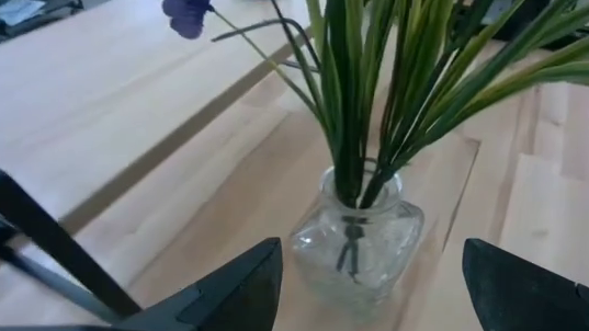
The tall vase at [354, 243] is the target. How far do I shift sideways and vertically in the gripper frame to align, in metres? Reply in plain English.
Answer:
The in-plane displacement from the gripper axis to the tall vase at [354, 243] amounts to 0.003 metres left and 0.040 metres down.
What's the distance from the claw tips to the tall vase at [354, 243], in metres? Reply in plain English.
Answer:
The distance separating the tall vase at [354, 243] from the fingertips is 0.091 metres.
